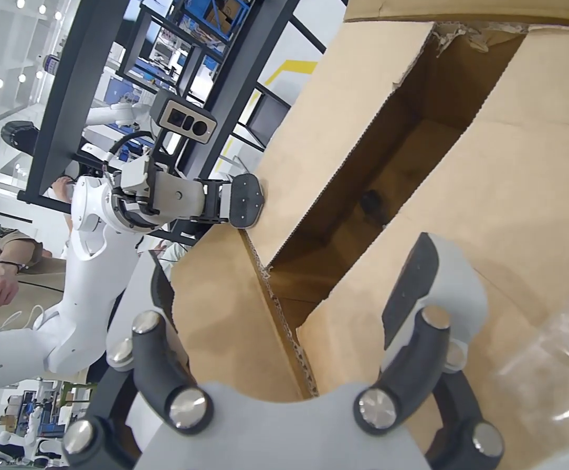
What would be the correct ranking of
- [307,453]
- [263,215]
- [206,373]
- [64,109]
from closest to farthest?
[307,453] → [206,373] → [263,215] → [64,109]

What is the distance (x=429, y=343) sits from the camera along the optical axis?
0.219ft

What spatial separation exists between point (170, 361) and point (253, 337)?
0.452 ft

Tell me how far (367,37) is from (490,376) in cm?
24.9

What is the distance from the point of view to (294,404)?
62 mm

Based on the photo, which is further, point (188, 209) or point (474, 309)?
point (188, 209)

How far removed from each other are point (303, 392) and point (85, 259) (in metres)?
0.36

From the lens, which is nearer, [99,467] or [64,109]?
[99,467]

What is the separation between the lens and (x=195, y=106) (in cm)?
28.6

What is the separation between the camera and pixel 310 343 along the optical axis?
17.8 cm

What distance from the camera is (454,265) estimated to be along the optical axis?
8.0cm

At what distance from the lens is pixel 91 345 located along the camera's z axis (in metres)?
0.45

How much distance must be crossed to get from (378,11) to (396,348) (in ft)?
0.83

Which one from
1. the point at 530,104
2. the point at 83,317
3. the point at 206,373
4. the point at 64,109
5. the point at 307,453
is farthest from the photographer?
the point at 64,109

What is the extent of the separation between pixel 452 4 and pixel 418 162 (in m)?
0.17

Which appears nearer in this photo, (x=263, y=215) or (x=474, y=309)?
(x=474, y=309)

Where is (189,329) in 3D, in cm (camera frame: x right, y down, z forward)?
(-9.2, 9.3, 24.7)

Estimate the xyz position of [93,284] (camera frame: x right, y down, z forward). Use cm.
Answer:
(-28.5, 7.8, 38.1)

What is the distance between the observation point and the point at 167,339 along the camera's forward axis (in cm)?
7.6

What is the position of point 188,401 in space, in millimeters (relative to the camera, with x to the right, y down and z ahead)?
(-23, 40, 61)

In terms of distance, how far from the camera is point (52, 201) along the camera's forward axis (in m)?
0.58

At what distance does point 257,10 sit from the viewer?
2.558 ft

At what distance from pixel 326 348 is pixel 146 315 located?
0.12 m
